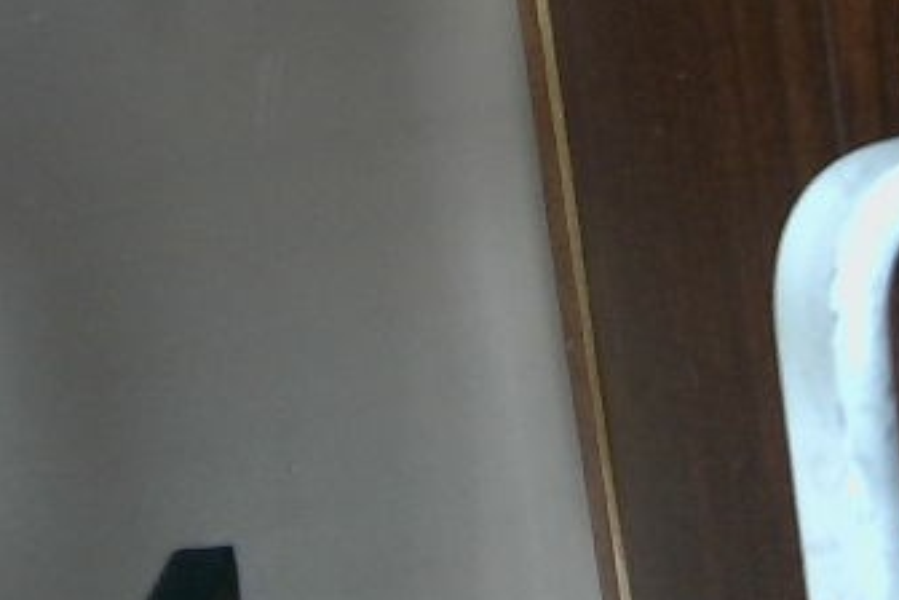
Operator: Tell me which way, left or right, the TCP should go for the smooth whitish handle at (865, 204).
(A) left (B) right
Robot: B
